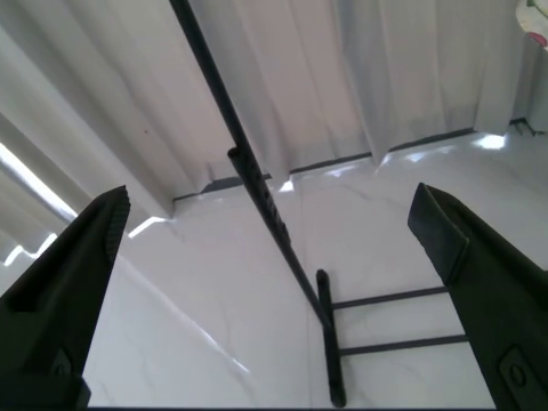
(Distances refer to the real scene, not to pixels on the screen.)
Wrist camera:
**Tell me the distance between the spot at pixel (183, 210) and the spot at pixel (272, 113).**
0.58 m.

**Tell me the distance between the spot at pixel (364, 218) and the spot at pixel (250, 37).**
0.72 m.

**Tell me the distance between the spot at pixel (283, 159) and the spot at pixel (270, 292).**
0.55 m.

